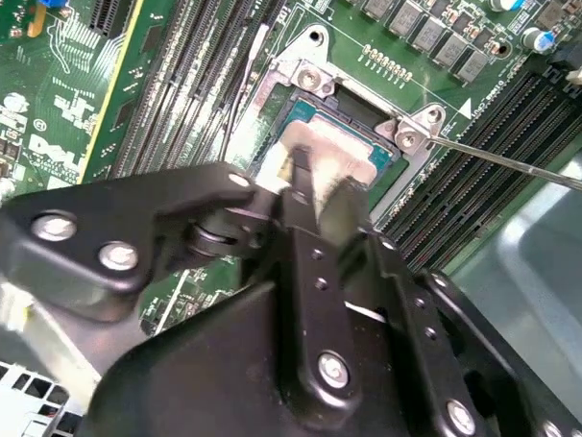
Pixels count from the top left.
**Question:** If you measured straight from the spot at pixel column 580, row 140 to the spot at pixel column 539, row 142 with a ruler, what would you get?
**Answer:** 1.8 centimeters.

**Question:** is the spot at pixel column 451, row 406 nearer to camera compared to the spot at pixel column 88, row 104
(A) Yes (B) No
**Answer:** (A) Yes

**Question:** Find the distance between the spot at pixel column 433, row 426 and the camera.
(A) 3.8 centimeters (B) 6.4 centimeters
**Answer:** (B) 6.4 centimeters

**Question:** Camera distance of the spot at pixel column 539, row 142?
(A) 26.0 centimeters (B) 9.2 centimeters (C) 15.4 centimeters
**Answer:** (C) 15.4 centimeters

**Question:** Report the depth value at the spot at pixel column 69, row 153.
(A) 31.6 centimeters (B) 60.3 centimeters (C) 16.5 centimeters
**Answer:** (C) 16.5 centimeters

